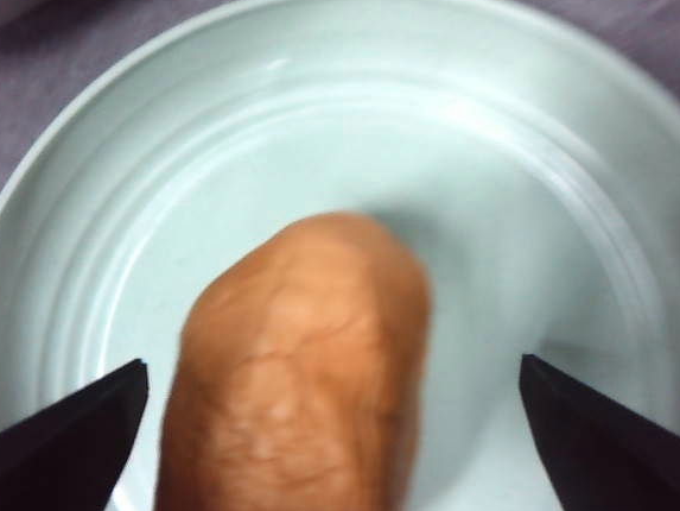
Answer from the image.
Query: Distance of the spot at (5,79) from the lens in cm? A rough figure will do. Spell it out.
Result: eighteen centimetres
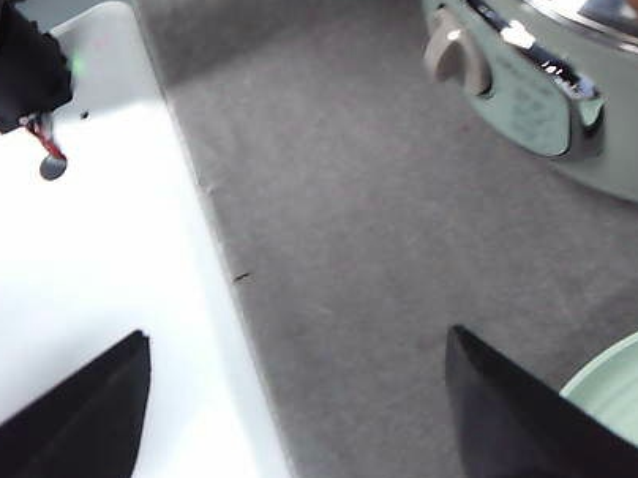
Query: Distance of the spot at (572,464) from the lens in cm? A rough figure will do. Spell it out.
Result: eight centimetres
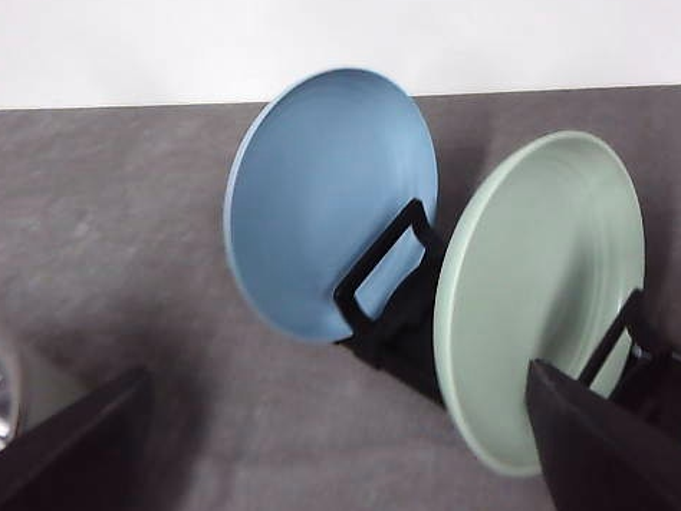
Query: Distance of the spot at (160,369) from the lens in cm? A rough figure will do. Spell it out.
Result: fifty-six centimetres
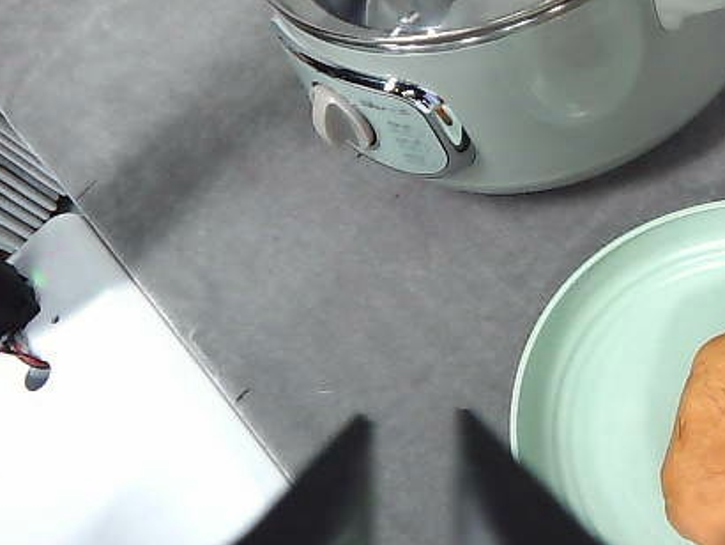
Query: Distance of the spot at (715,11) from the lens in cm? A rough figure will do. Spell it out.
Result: thirty-two centimetres
